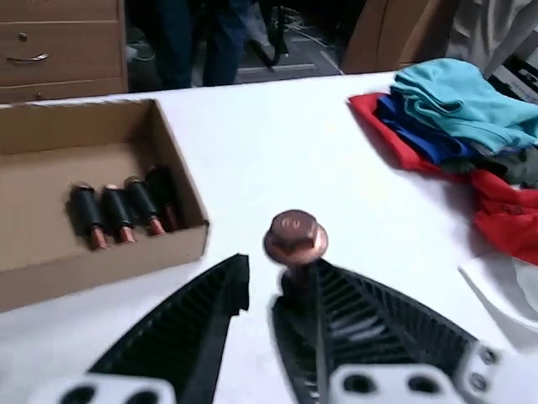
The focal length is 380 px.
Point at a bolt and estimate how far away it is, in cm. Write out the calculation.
Position in the image: (295, 236)
Edge pixels: (270, 226), (323, 254)
Size in the image = sqrt((323 - 270)**2 + (254 - 226)**2) = 60 px
Real size ~ 2.1 cm
Depth = focal length * real size / size in the image = 380 * 2.1 / 60 = 13.3 cm
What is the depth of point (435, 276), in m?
0.375
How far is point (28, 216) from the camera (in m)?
0.308
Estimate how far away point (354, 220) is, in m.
0.396
